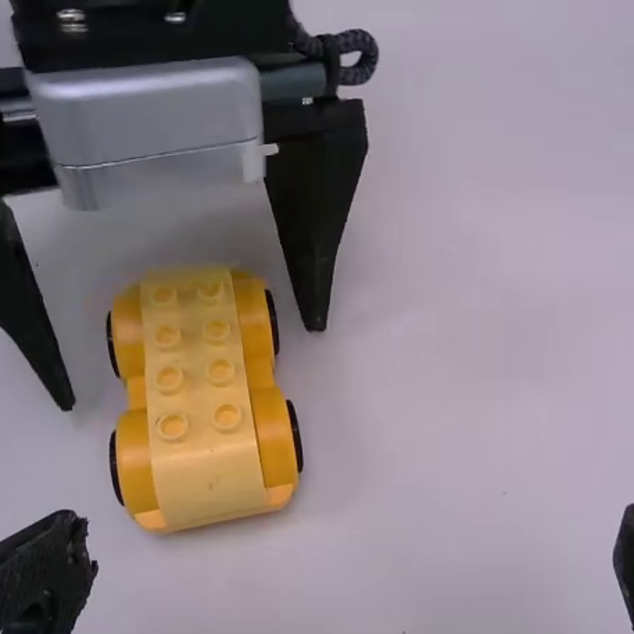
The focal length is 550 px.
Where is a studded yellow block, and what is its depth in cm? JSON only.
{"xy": [206, 440], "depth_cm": 16.4}
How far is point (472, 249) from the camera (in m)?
0.266
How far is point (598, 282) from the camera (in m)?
0.265
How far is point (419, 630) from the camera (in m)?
0.181
